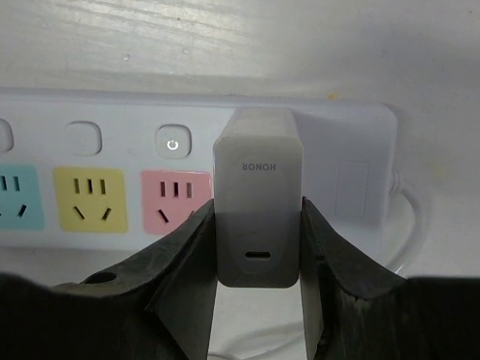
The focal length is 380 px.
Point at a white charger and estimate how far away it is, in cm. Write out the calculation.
Location: (257, 172)
Edges: (214, 197), (301, 197)
Span in the image = 301 − 214 = 87 px
Real span ≈ 2.7 cm
Distance from the camera = focal length × real span ÷ span in the image = 380 × 2.7 ÷ 87 = 11.8 cm
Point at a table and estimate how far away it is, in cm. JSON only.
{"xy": [247, 8], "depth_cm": 16.6}
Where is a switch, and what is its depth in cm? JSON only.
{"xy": [174, 142], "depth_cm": 15.6}
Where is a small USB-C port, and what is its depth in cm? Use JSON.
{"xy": [257, 255], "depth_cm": 12.5}
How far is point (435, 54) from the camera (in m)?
0.172
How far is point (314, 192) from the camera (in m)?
0.173
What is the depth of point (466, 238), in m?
0.203
